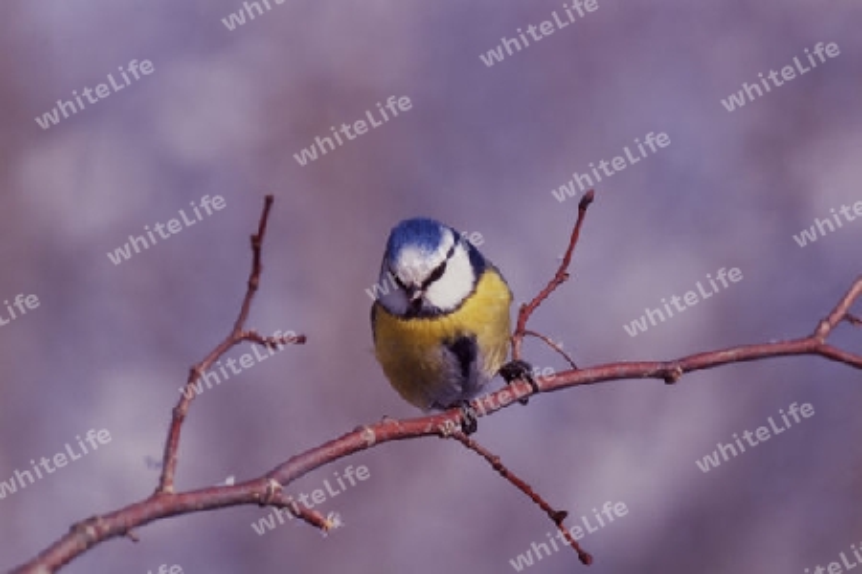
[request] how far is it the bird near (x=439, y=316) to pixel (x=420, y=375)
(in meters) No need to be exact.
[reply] That's roughly 0.03 meters.
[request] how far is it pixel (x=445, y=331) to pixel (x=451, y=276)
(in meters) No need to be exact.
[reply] That's roughly 0.02 meters.
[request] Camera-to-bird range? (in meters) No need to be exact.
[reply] 0.62 meters.
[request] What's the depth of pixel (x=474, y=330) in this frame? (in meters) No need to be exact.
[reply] 0.63 meters.
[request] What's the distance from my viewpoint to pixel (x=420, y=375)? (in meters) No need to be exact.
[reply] Looks like 0.63 meters.
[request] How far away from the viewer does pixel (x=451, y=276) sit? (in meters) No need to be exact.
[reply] Looks like 0.63 meters.
